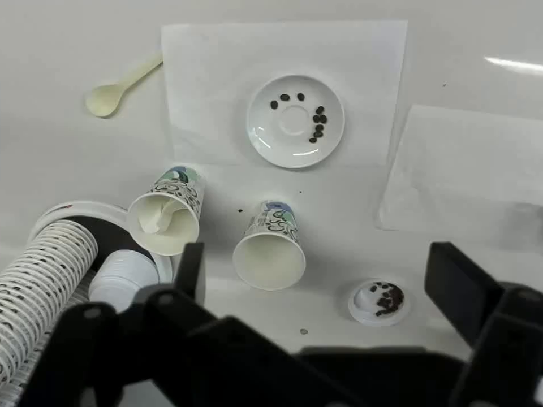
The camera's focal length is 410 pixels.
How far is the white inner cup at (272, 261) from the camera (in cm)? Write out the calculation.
Real size ≈ 9.0 cm
Edges: (233, 261), (305, 261)
Size in the image = 305 - 233 = 72 px
Distance = focal length · real size / size in the image = 410 · 9.0 / 72 = 51.2 cm
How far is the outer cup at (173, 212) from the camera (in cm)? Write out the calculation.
Real size ≈ 11.8 cm
Edges: (139, 244), (204, 184)
Size in the image = √((204 - 139)² + (244 - 184)²) = 88 px
Distance = focal length · real size / size in the image = 410 · 11.8 / 88 = 55.0 cm
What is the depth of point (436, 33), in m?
0.455
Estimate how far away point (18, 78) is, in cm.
54.8
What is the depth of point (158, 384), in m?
0.115
